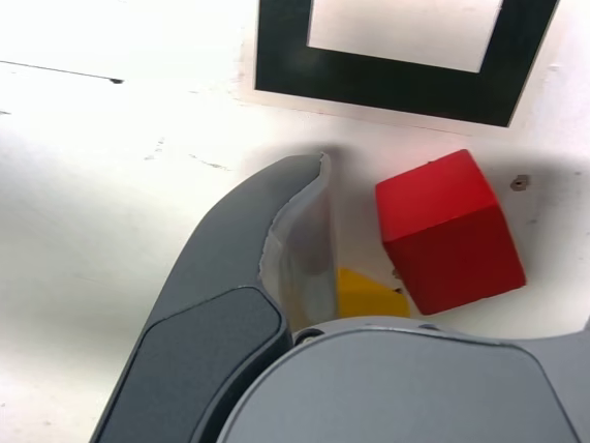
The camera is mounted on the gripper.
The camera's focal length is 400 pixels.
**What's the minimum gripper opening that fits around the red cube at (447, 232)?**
39 mm

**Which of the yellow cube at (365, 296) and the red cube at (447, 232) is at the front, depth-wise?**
the red cube

